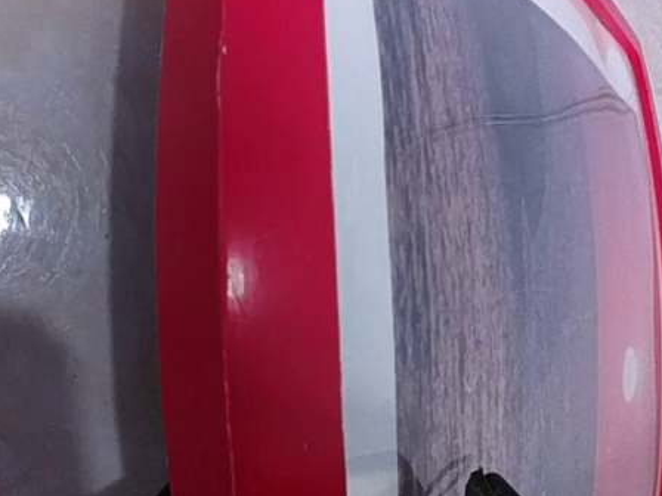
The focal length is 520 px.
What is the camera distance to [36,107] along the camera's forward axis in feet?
0.344

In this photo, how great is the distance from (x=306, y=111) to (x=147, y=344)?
6.5 cm

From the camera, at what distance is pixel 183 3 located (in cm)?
9.2

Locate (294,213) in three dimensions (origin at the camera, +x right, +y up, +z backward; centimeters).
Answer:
(-0.6, 0.6, -9.3)

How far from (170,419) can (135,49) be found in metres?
0.092

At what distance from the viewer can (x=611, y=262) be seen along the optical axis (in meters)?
0.256

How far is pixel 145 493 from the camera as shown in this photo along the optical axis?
110 mm

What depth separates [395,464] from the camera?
133mm

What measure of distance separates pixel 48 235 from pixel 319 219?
61mm

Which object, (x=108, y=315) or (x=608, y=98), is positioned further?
(x=608, y=98)

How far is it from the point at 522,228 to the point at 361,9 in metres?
0.102

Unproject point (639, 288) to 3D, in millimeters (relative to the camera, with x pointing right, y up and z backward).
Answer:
(190, -25, -284)

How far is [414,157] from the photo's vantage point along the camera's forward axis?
0.501 ft

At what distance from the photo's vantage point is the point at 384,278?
13.9 cm

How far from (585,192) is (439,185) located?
0.406 ft

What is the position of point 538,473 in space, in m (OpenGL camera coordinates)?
(0.084, -0.092, -0.188)

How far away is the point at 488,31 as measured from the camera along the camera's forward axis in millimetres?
195

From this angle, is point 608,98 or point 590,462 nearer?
point 590,462

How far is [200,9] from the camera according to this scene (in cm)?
9.0

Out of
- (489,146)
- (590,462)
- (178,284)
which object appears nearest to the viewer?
(178,284)

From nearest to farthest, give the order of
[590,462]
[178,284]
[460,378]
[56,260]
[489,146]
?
[178,284], [56,260], [460,378], [489,146], [590,462]

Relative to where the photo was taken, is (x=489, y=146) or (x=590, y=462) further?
(x=590, y=462)

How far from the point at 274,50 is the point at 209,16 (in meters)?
0.014
